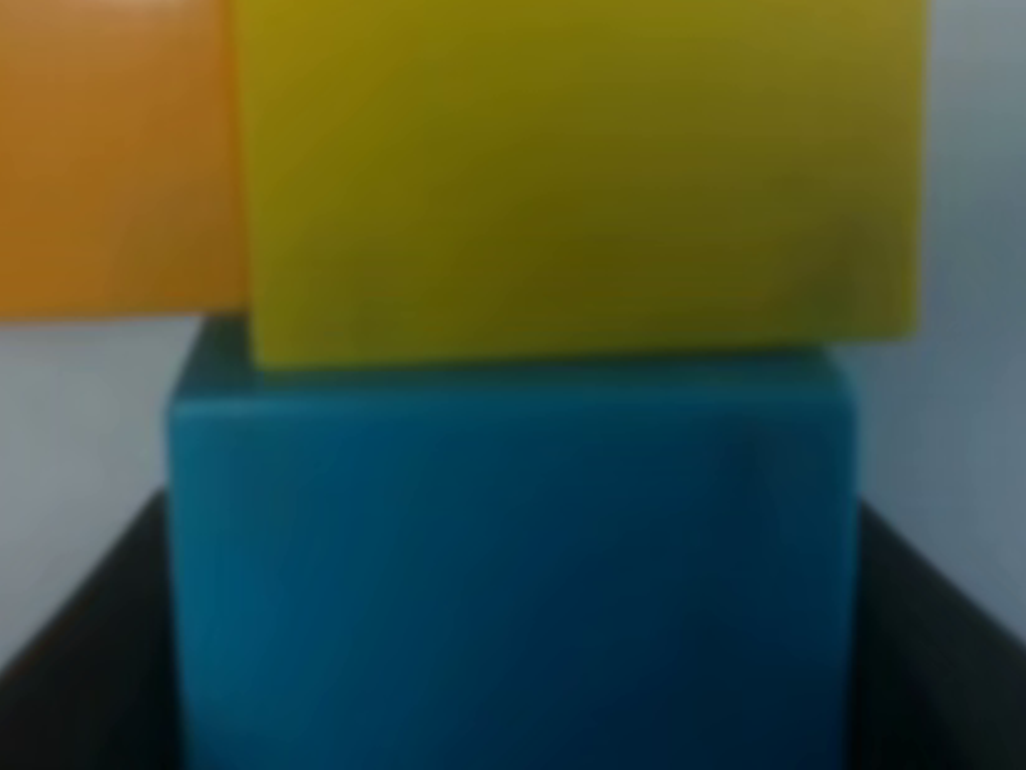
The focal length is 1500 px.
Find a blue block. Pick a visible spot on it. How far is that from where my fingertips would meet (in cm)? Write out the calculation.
Where the fingertips would meet: pixel (476, 567), depth ≈ 12.0 cm
Blue block: pixel (519, 564), depth ≈ 9.0 cm
Ahead = object depth − fingertip depth = 9.0 − 12.0 = -3.0 cm
Right of the fingertips ≈ 0.1 cm
Down from the fingertips ≈ -0.8 cm
Total distance = √(ahead² + right² + down²) = √((-3.0)² + 0.1² + (-0.8)²) = 3.1 cm
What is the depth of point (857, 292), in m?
0.090
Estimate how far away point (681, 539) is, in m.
0.090
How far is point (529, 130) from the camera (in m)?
0.086
